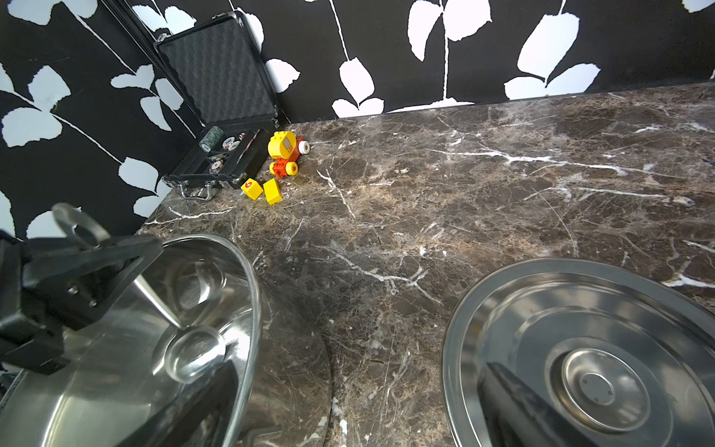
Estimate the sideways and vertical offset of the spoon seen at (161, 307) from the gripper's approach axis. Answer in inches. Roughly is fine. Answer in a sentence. To center the spoon seen at (161, 307) on the tool axis, the gripper moves 9 in left and 4 in down.
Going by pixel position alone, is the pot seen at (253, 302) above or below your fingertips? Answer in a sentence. In the image, the pot seen at (253, 302) is above the fingertips.
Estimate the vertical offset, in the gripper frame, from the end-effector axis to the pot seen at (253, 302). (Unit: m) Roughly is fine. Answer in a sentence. The up/down move of the end effector in its own frame that lines it up with the pot seen at (253, 302) is 0.04 m down.
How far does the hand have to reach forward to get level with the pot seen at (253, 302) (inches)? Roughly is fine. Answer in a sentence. Depth-wise, along the approach, the pot seen at (253, 302) lies in front of the fingers by 3 in.
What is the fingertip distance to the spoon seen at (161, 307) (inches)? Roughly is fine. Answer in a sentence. The separation between the fingertips and the spoon seen at (161, 307) measures 11 in.
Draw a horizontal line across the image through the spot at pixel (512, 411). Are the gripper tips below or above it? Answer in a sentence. The gripper tips appear above the spot at pixel (512, 411) in the image.
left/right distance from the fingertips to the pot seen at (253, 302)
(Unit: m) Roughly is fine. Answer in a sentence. In the left-right direction, the pot seen at (253, 302) is displaced from the claw by 0.07 m left.
